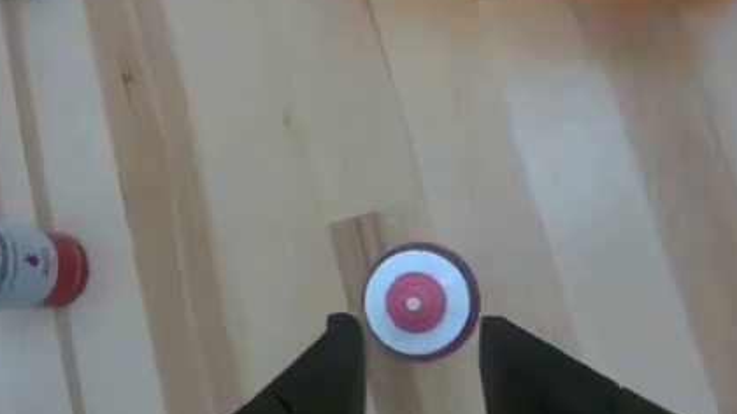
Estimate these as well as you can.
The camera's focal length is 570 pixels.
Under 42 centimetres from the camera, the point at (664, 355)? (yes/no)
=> yes
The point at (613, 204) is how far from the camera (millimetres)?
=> about 237 millimetres
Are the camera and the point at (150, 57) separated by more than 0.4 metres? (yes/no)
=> no
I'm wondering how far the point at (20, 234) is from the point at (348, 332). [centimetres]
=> about 18.8 centimetres
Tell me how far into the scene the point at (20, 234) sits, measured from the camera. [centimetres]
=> about 22.6 centimetres
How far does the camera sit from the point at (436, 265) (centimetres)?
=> about 14.4 centimetres
